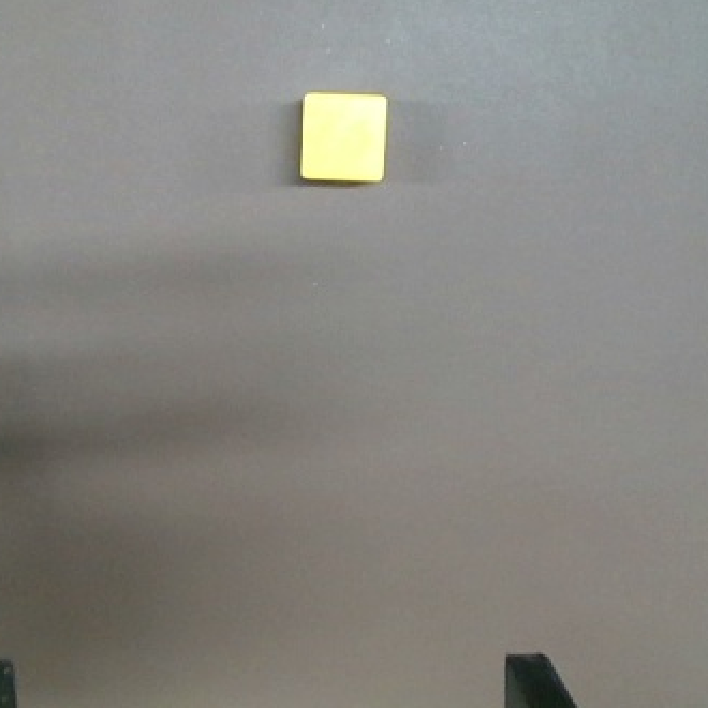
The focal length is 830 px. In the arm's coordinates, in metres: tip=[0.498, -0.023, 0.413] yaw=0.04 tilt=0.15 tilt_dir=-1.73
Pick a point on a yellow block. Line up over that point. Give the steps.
Yellow block: pixel (342, 123)
Where the gripper would land: (311, 297)
Error right in the image ≈ 0.022 m
Error up in the image ≈ 0.112 m
Image right, in the arm's axes = (cos(yaw), sin(yaw)) = (cos(0.04), sin(0.04)) = (0.999, 0.040)
Image up, in the arm's axes = (-sin(yaw), cos(yaw)) = (-0.040, 0.999)
Move = error right × image right + error up × image up = 0.022 × (0.999, 0.040) + 0.112 × (-0.040, 0.999) = (0.017, 0.113) m
Target = tip + move = (0.498, -0.023) + (0.017, 0.113) = (0.515, 0.090) m
Length of the move = √(0.017² + 0.113²) = 0.114 m
Lined up to begin with (within 0.02 m)? 0.114 ≥ 0.02, so no
